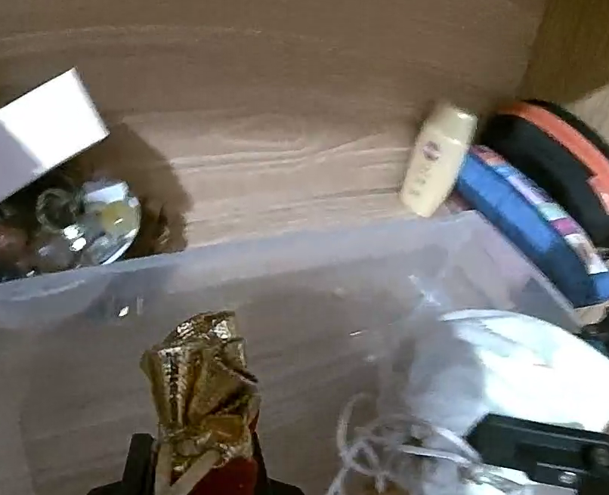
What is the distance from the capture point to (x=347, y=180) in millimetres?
389

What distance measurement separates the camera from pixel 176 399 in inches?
3.42

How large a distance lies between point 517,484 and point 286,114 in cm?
26.2

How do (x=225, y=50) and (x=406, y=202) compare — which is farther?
(x=406, y=202)

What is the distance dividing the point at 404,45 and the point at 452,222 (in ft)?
0.553

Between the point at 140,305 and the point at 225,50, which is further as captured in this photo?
the point at 225,50

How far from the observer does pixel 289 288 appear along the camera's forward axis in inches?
8.23

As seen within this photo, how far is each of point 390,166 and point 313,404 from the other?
0.256 m

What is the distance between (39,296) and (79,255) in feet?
0.155

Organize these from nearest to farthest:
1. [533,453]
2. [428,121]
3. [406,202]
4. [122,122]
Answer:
[533,453] → [122,122] → [428,121] → [406,202]

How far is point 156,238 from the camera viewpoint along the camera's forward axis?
0.268 m

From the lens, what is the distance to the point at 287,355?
0.769 ft

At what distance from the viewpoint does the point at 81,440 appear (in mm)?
163

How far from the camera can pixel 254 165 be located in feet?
1.065

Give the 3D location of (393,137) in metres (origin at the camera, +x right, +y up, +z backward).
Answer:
(0.079, 0.096, -0.392)

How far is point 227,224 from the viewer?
32.6 centimetres

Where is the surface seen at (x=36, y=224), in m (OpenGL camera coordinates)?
(-0.110, 0.013, -0.171)

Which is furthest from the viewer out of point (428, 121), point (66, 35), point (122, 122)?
point (428, 121)

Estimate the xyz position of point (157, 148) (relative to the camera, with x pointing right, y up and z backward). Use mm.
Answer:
(-87, 63, -273)

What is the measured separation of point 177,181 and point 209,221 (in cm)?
3.9

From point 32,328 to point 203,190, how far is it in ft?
0.614

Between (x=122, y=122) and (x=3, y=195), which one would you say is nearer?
(x=3, y=195)

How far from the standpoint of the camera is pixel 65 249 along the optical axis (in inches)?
6.86
